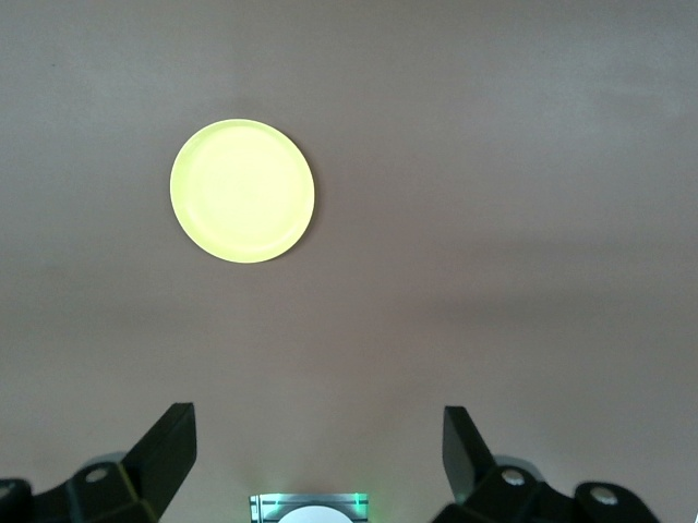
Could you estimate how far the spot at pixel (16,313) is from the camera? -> Approx. 60 cm.
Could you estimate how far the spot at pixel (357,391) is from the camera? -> Approx. 64 cm.
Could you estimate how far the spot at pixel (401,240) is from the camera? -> Approx. 58 cm.
